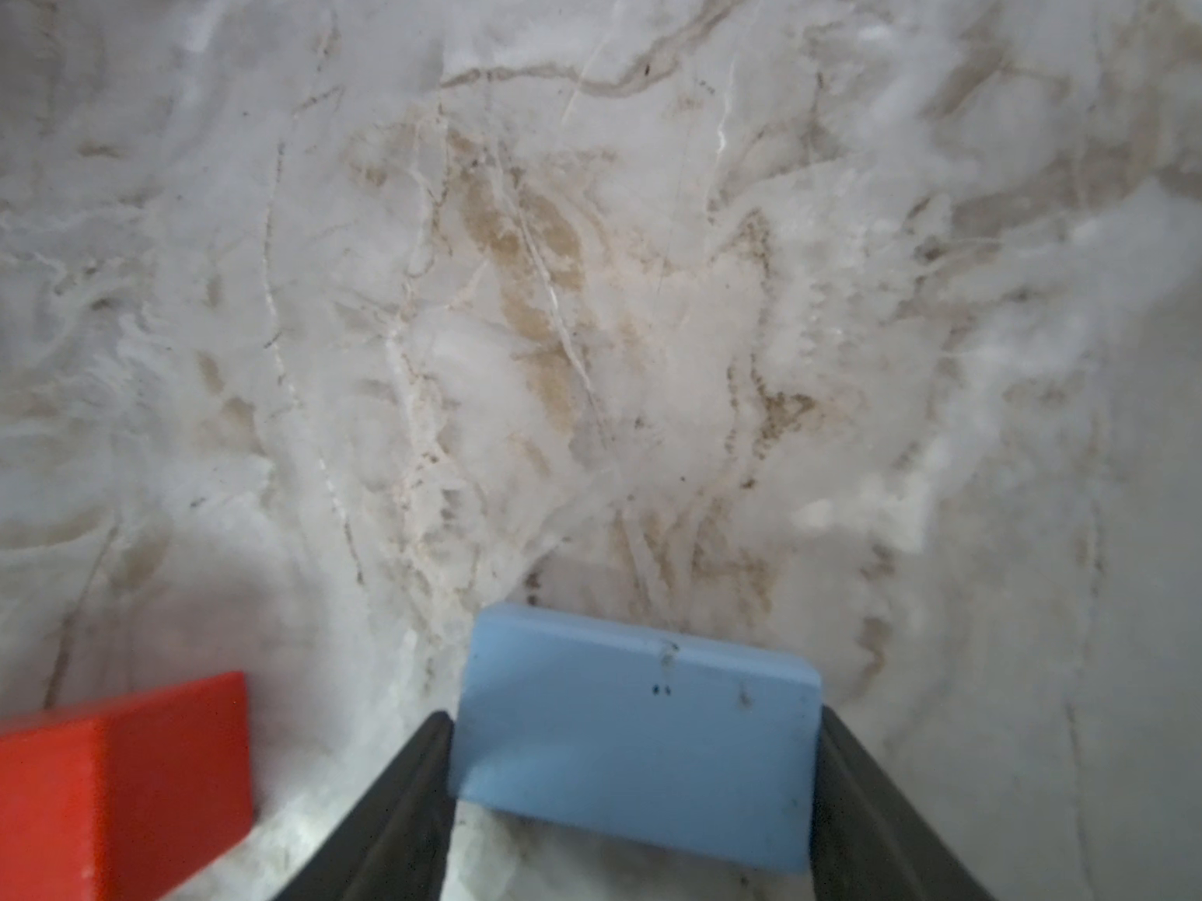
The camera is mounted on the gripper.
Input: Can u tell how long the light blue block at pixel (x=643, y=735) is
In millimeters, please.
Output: 59 millimeters
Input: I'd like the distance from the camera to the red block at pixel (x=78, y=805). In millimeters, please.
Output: 78 millimeters
